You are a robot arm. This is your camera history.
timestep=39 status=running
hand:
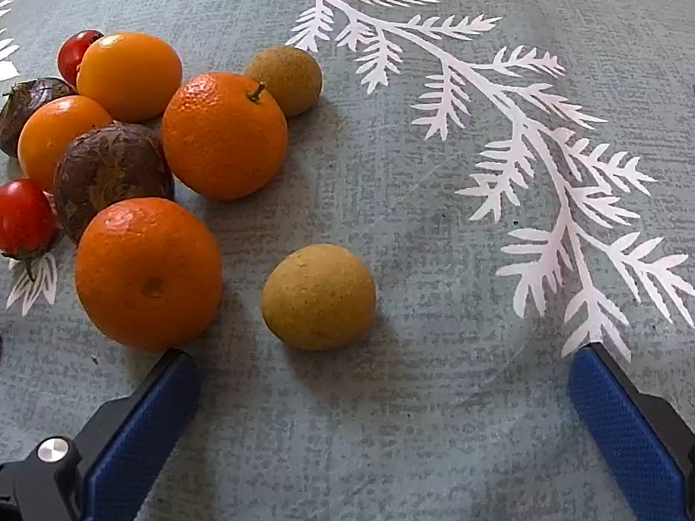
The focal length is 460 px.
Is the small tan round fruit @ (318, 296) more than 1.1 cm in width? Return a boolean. true
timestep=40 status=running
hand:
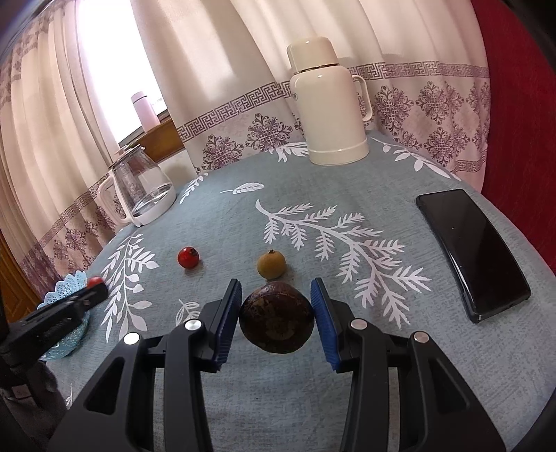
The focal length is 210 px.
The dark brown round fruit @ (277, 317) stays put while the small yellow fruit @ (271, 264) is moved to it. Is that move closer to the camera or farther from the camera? closer
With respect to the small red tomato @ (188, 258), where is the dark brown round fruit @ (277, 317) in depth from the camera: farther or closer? closer
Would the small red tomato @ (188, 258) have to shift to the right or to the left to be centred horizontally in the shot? right
